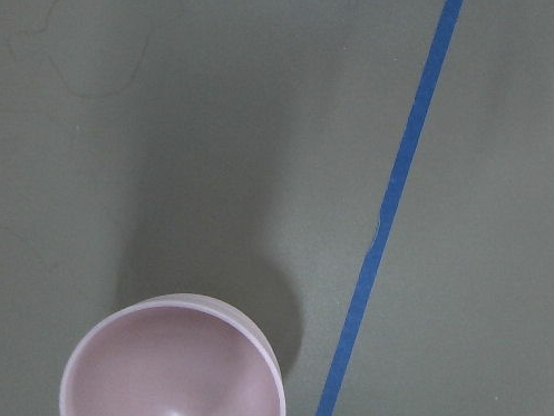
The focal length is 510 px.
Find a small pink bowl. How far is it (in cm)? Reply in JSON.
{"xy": [169, 374], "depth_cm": 32.3}
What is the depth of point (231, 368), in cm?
32.5
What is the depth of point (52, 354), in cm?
33.1
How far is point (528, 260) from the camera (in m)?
0.323
